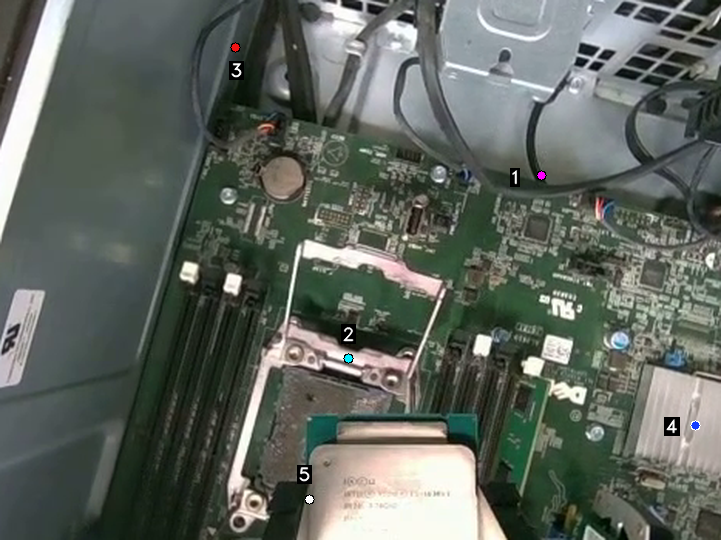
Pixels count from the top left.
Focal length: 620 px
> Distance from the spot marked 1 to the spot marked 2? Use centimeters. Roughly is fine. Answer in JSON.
{"result_cm": 13}
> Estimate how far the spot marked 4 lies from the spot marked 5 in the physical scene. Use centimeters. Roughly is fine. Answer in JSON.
{"result_cm": 20}
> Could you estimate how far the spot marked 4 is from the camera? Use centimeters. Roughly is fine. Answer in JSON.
{"result_cm": 27}
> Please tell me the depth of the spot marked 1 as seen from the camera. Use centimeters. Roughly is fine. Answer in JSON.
{"result_cm": 30}
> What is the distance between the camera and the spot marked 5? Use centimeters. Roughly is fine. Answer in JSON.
{"result_cm": 15}
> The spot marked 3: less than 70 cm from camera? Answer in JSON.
{"result": true}
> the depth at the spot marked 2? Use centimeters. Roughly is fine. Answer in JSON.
{"result_cm": 28}
